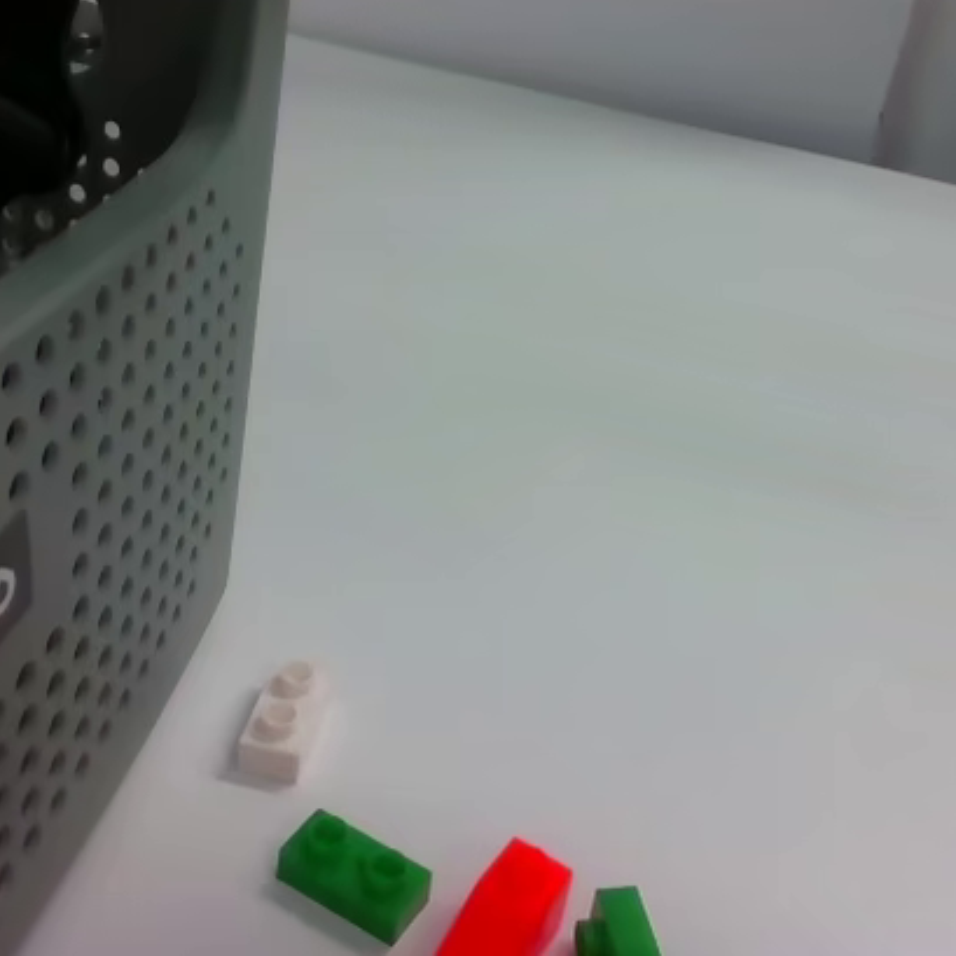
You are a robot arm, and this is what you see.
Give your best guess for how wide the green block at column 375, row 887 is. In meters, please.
Approx. 0.017 m.
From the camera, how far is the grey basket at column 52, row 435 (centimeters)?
Approx. 23.8 cm.
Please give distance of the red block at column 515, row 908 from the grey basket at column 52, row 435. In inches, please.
Approx. 5.6 in.
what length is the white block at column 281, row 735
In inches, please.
Approx. 1.3 in.
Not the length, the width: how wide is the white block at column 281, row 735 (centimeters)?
Approx. 1.6 cm.
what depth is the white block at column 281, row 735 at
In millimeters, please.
Approx. 344 mm.
